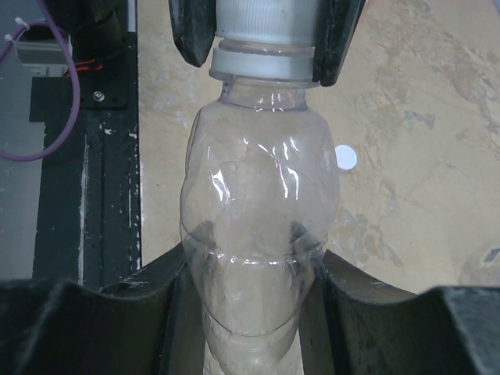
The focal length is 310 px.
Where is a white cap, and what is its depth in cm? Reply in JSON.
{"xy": [344, 158], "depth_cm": 43.9}
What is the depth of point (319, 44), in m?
0.070
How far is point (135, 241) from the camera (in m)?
0.362
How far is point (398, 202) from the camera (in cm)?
44.5
